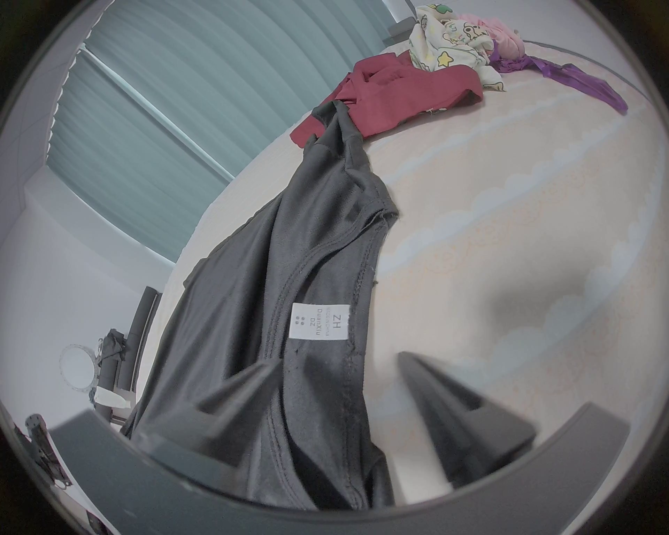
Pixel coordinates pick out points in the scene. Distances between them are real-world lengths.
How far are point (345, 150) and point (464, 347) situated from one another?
7.93 inches

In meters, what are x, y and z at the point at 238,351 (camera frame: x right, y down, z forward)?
(-0.071, 0.062, 0.118)

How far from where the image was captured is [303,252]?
0.441 feet

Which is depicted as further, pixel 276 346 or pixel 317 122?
pixel 317 122

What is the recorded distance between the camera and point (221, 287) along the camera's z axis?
21.3 centimetres

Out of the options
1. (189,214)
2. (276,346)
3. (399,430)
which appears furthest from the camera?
(189,214)

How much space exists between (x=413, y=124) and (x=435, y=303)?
8.27 inches

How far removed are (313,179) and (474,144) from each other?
0.507ft

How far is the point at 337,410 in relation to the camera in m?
0.072

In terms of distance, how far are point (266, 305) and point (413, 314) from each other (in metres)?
0.101

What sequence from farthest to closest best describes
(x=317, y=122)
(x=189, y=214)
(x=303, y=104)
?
(x=189, y=214), (x=303, y=104), (x=317, y=122)

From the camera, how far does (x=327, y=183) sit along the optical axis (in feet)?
0.547

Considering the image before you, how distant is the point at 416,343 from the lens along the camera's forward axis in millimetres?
77

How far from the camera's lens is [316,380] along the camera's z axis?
85 mm

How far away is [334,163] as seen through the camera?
0.186 meters

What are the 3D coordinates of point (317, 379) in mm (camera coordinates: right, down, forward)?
(-9, 58, 85)

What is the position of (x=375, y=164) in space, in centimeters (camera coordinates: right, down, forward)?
(4.3, -10.5, 16.6)

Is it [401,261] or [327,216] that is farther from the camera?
[327,216]

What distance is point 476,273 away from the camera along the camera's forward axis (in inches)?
2.95

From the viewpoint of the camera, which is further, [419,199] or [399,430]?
[419,199]

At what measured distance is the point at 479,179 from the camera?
94 millimetres

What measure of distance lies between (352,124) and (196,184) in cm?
181.5
